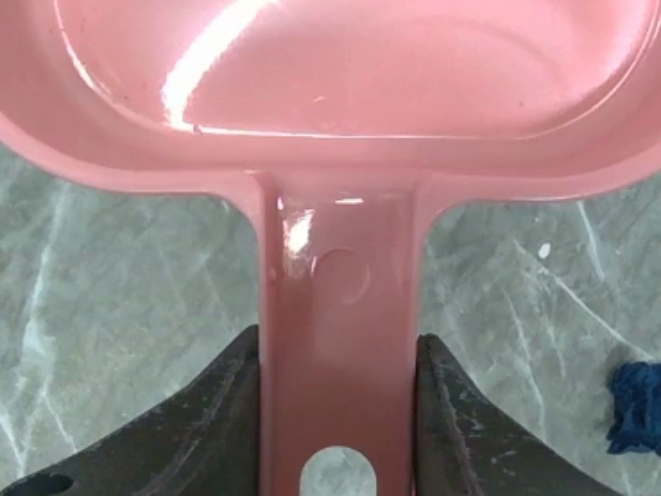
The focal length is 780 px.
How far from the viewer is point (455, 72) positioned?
144mm

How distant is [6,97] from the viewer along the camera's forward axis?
130 mm

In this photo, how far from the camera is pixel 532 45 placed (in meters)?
0.143

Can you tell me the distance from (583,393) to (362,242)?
277mm

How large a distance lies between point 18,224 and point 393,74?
0.250 meters

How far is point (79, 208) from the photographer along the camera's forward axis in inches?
13.75

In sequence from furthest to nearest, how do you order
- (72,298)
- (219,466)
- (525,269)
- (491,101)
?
(525,269) > (72,298) > (491,101) > (219,466)

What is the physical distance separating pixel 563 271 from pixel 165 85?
0.876 feet

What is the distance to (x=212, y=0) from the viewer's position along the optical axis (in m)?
0.145

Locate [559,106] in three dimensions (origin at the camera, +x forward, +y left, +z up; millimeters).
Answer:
(144, -43, 27)

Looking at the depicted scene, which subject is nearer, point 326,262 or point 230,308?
point 326,262

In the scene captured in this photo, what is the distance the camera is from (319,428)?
123 millimetres

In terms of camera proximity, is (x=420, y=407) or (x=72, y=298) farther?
(x=72, y=298)

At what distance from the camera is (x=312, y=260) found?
12.3 centimetres

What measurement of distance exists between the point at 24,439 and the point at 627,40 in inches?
11.63

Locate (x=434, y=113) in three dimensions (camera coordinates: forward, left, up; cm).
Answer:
(14.6, -2.0, 2.5)

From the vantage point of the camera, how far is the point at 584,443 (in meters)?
0.361

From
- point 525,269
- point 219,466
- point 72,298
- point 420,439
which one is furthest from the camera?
point 525,269

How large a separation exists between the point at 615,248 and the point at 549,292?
42mm

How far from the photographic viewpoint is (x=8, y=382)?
339mm

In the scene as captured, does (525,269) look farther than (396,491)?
Yes

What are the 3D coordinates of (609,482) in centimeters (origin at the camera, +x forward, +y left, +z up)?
(36.1, -13.4, -11.3)

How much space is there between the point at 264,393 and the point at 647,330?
302 millimetres
